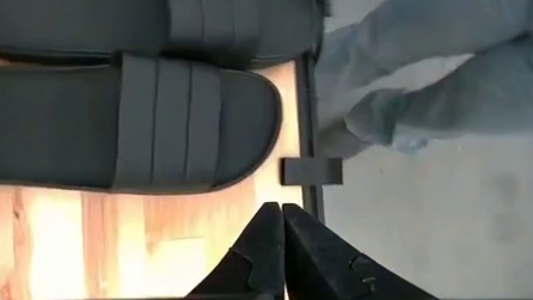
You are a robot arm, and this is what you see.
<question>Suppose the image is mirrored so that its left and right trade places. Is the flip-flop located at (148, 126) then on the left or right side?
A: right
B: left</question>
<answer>A</answer>
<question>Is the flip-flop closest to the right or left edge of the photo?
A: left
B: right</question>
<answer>A</answer>
